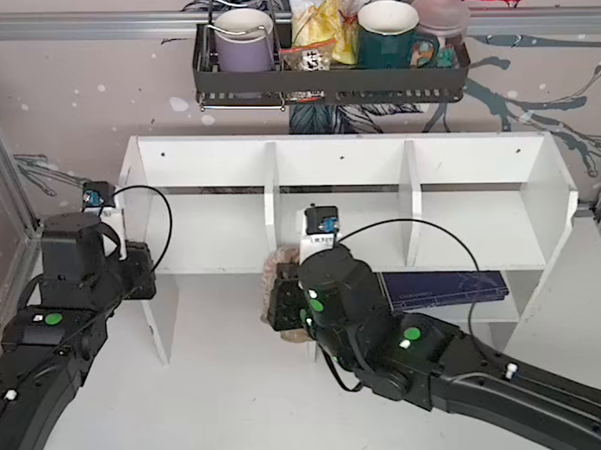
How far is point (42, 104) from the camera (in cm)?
109.0
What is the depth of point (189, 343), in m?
1.039
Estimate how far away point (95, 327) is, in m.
0.596
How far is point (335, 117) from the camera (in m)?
1.149
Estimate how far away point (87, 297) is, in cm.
61.4
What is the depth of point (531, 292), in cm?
87.9
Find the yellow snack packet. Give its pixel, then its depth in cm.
(325, 32), 86.2 cm
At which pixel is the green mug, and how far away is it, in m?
(387, 34), 0.811 m
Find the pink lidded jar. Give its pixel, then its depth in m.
(444, 16), 0.860 m
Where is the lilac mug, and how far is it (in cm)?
(244, 35), 80.8 cm
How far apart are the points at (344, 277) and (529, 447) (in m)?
0.217
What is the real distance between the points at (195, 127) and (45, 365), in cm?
70.0
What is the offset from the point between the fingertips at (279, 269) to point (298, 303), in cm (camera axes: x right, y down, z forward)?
2.3, 3.8, -10.3
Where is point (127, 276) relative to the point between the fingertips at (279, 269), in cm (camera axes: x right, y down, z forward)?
-17.9, 0.7, -6.8
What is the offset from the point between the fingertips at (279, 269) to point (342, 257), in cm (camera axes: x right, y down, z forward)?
6.5, -1.3, -19.7
